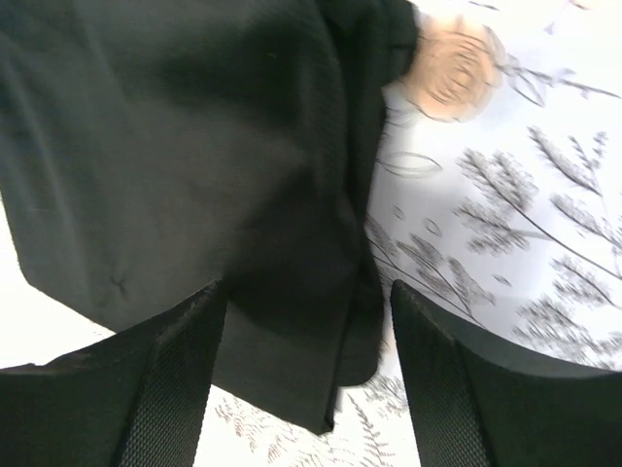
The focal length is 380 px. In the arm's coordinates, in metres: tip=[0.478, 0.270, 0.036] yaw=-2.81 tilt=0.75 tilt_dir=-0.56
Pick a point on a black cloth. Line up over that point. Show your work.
Black cloth: pixel (189, 141)
Where the gripper would land: (318, 279)
Gap right in the picture: about -0.057 m
Gap up in the picture: about 0.052 m
Picture right, in the arm's axes = (cos(yaw), sin(yaw)) = (cos(-2.81), sin(-2.81)) = (-0.946, -0.326)
Picture up, in the arm's axes = (-sin(yaw), cos(yaw)) = (0.326, -0.946)
Move = gap right * picture right + gap up * picture up = -0.057 * (-0.946, -0.326) + 0.052 * (0.326, -0.946) = (0.071, -0.031) m
Target = tip + move = (0.478, 0.270) + (0.071, -0.031) = (0.549, 0.239) m
Length of the move = sqrt(0.071^2 + (-0.031)^2) = 0.077 m
Lined up before moving (within 0.02 m)? 0.077 >= 0.02, so no
